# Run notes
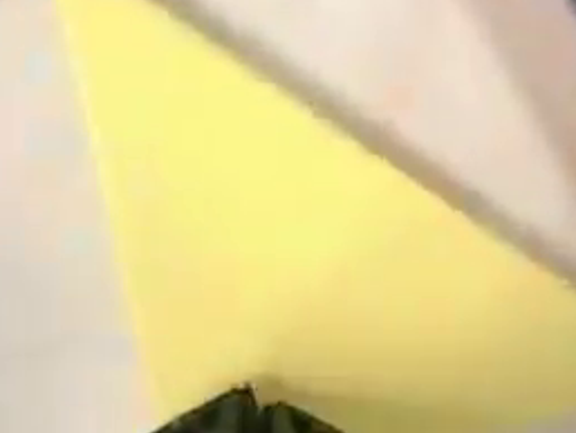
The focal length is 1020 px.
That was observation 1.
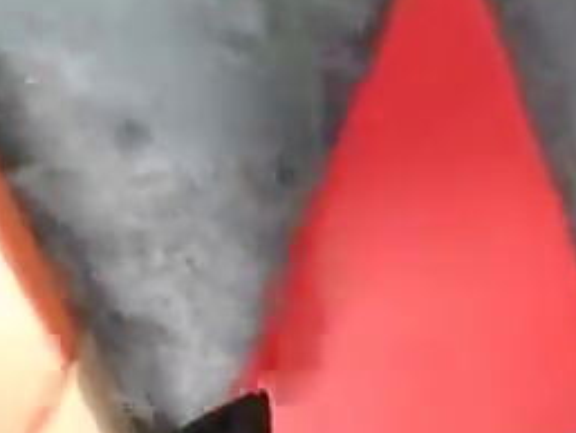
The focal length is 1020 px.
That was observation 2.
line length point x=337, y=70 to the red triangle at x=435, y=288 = 1in
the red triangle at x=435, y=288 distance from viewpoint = 5in
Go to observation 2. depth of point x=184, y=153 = 5in
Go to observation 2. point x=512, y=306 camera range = 5in
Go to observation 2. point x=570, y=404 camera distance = 5in
